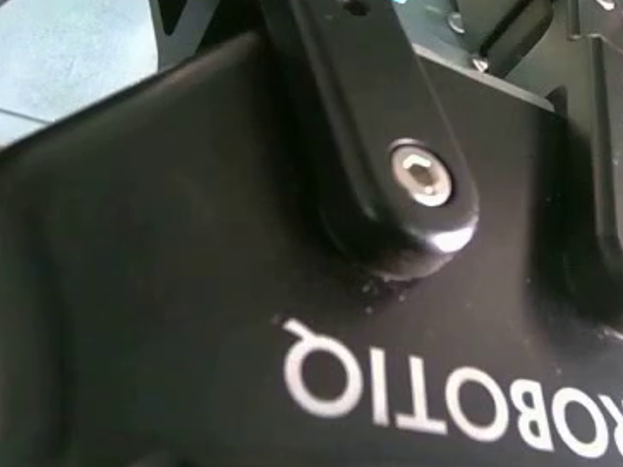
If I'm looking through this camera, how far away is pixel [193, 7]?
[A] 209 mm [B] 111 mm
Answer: B
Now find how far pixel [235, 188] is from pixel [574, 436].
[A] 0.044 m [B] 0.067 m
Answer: A
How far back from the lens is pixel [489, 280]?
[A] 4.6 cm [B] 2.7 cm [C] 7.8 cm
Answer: C
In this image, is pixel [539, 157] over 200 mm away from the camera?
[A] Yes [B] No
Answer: B
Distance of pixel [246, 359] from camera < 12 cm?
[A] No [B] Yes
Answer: B
